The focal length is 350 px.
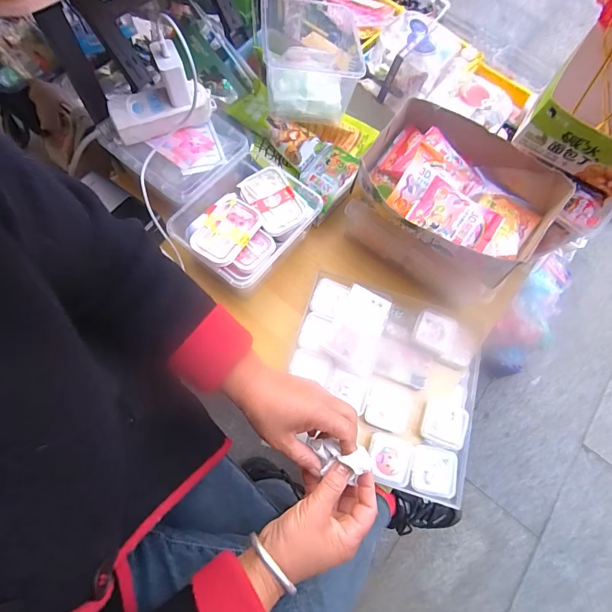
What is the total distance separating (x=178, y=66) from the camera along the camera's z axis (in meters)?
0.407

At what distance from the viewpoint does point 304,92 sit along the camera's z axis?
19.17 inches

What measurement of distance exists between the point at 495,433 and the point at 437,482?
0.682 m

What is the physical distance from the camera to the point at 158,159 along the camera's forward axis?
18.27 inches

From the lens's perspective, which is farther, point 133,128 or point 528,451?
point 528,451

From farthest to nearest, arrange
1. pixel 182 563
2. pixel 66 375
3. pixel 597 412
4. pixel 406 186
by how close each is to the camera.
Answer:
pixel 597 412
pixel 406 186
pixel 182 563
pixel 66 375

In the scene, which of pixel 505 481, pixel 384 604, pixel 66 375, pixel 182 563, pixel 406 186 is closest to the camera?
pixel 66 375

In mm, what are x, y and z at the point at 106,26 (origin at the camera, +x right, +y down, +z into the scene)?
(-275, -384, 477)

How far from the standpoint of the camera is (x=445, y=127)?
0.447 metres

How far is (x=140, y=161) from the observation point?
0.456m

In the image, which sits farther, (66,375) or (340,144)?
(340,144)

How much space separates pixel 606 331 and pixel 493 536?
2.421ft

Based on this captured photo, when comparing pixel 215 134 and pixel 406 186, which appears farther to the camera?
pixel 215 134

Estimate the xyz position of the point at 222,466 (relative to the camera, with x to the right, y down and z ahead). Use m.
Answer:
(-0.109, 0.207, 0.450)

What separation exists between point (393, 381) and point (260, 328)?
198 millimetres

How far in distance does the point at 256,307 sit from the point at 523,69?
1613 mm

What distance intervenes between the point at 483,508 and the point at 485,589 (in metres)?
0.175

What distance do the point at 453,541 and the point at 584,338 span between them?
744mm

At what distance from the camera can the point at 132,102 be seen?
1.476 feet

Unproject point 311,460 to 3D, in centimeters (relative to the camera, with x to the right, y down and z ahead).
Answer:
(0.5, 15.2, 34.1)

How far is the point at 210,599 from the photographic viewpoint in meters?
0.278

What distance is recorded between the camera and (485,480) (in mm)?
926

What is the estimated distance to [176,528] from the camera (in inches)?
15.57
